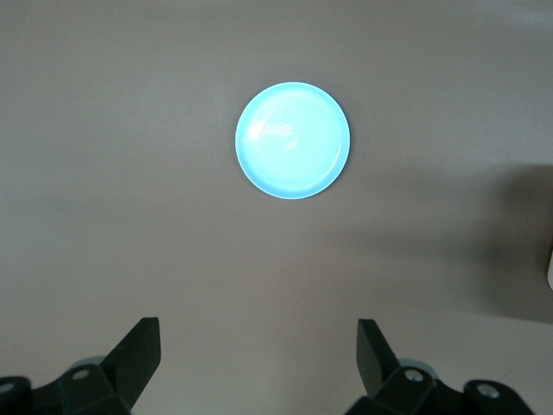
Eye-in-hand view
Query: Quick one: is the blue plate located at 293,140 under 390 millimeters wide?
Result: Yes.
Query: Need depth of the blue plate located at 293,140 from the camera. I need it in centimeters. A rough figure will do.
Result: 55 centimeters, roughly.
